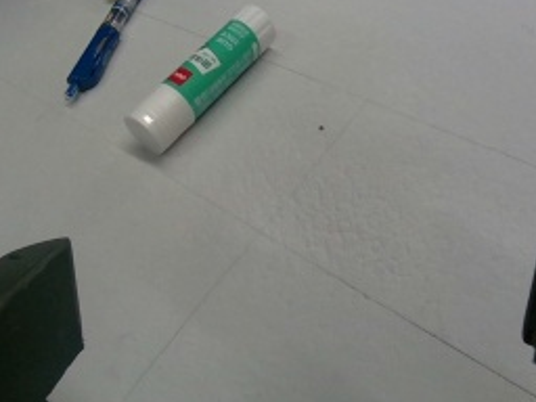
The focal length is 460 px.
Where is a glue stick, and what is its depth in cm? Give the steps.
Pixel: (202, 63)
Edge pixels: (138, 142), (266, 13)
Size in pixels = sqrt((266 - 138)^2 + (142 - 13)^2) = 182 px
Real size: about 10.0 cm
Depth = focal length * real size / size in pixels = 460 * 10.0 / 182 = 25.3 cm
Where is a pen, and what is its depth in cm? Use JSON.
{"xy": [103, 36], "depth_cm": 28.4}
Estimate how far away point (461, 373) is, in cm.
16.3
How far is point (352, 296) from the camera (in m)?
0.185
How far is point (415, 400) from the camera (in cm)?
16.2
